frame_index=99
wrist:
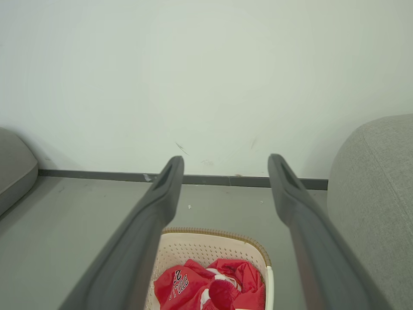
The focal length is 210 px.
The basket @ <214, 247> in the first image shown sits 49 centimeters from the camera.
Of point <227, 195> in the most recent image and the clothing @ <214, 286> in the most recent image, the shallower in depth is the clothing @ <214, 286> in the most recent image.
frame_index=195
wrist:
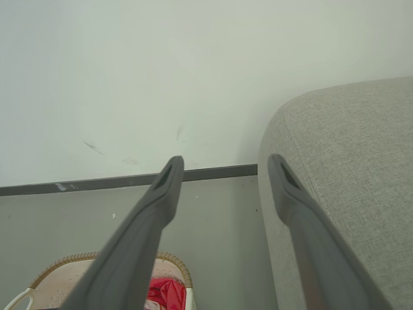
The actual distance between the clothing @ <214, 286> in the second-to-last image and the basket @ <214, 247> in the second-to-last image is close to 9 centimeters.
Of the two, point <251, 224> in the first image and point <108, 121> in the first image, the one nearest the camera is point <251, 224> in the first image.
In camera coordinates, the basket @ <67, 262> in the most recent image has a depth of 38 centimeters.
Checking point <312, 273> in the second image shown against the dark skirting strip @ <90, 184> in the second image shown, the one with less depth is point <312, 273> in the second image shown.
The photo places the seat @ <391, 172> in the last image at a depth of 17 centimeters.
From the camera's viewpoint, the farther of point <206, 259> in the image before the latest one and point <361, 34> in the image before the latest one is point <206, 259> in the image before the latest one.
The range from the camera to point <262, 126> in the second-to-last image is 59 centimeters.
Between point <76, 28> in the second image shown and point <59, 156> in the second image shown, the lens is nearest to point <76, 28> in the second image shown.
